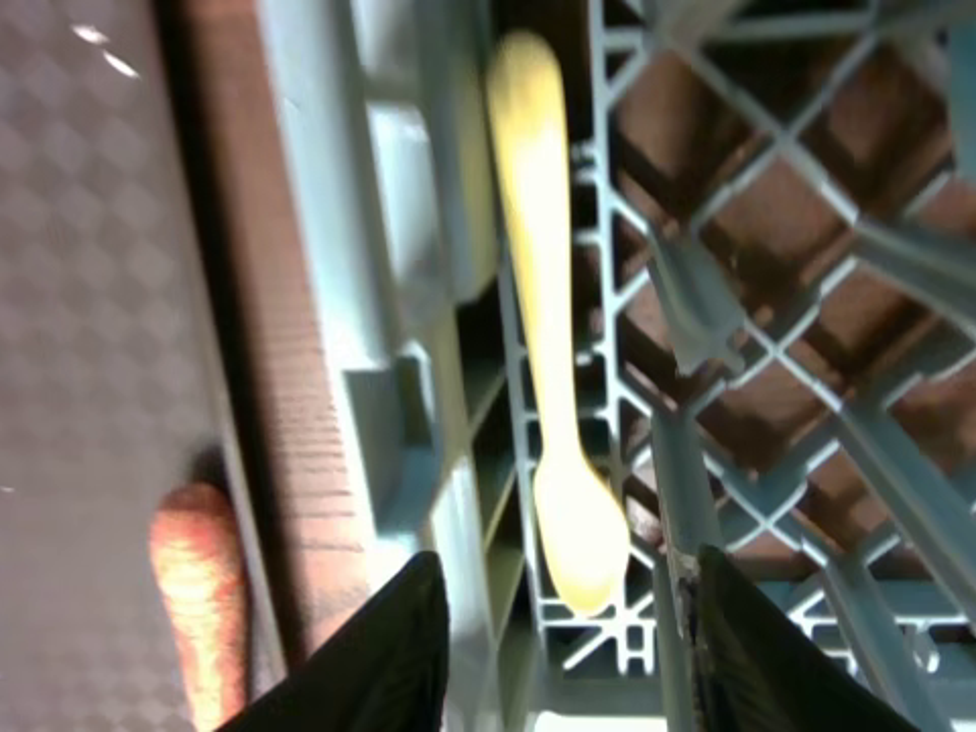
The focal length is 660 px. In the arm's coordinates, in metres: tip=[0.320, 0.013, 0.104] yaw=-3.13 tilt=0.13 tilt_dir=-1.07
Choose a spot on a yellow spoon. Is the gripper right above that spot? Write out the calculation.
Yellow spoon: at (582, 517)
Going straight down, the gripper lands at: (577, 383)
Error right in the image ≈ 0.001 m
Error up in the image ≈ -0.044 m
Image right, in the arm's axes = (cos(yaw), sin(yaw)) = (cos(-3.13), sin(-3.13)) = (-1.000, -0.012)
Image up, in the arm's axes = (-sin(yaw), cos(yaw)) = (0.012, -1.000)
Move = error right × image right + error up × image up = 0.001 × (-1.000, -0.012) + (-0.044) × (0.012, -1.000) = (-0.002, 0.044) m
Goal = tip + move = (0.320, 0.013) + (-0.002, 0.044) = (0.318, 0.057) m
Distance to move = √((-0.002)² + 0.044²) = 0.044 m
Lined up (within 0.02 m)? 0.044 ≥ 0.02, so no
